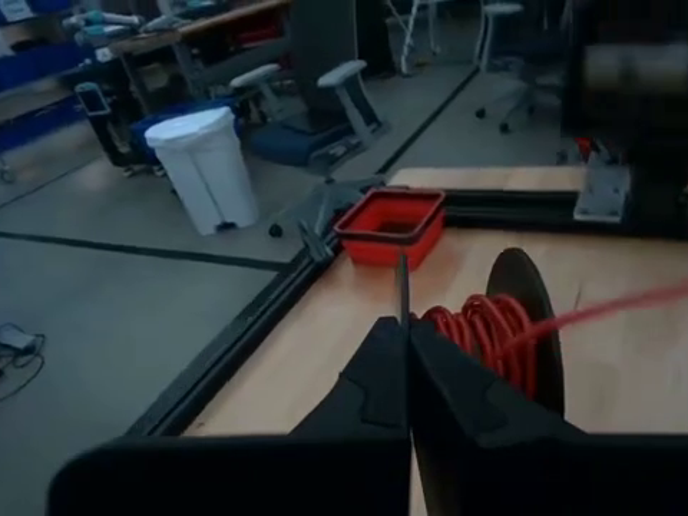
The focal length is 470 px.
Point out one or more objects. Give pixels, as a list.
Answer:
- small black spool (526,323)

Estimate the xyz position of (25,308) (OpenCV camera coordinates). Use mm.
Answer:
(-1642, 263, 2461)

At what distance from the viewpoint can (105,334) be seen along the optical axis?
206.7 centimetres

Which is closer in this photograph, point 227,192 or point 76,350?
point 76,350

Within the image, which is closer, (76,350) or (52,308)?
(76,350)

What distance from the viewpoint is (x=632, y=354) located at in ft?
1.221

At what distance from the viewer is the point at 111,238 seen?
2.976m

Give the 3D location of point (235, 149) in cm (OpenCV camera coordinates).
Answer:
(-56.0, -56.3, 245.3)

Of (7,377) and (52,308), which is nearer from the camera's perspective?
(7,377)

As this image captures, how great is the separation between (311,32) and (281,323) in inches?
71.89

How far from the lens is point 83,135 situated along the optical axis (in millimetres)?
4847

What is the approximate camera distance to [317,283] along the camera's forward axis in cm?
58.4

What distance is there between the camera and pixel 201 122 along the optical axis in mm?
2327

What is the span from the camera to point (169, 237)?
9.040ft

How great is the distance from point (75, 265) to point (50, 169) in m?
2.426

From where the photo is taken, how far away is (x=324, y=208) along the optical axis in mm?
2241

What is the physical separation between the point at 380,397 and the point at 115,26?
12.742 ft

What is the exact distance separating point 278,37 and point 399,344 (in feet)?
13.824
